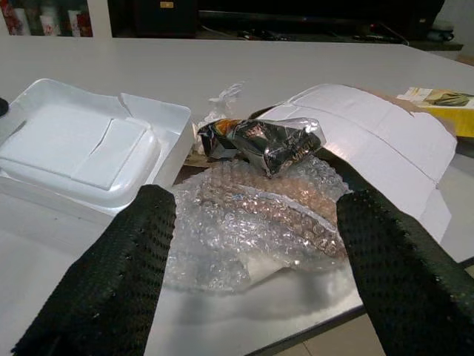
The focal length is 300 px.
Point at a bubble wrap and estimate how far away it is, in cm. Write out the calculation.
Pixel: (247, 225)
Edge pixels: (252, 167), (258, 280)
Apparent size = sqrt((258 - 252)**2 + (280 - 167)**2) = 113 px
Actual size ~ 6.8 cm
Depth = focal length * actual size / apparent size = 300 * 6.8 / 113 = 18.1 cm
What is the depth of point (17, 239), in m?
0.184
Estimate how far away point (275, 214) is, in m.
0.165
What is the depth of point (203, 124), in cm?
30.6
